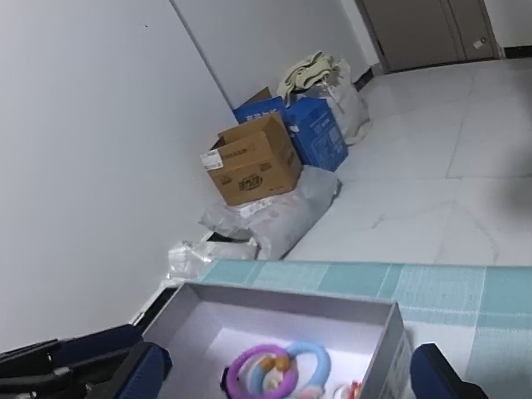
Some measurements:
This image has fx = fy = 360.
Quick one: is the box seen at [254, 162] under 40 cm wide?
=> yep
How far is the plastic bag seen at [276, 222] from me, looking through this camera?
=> 106.5 cm
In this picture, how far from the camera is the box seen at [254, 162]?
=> 109.0 cm
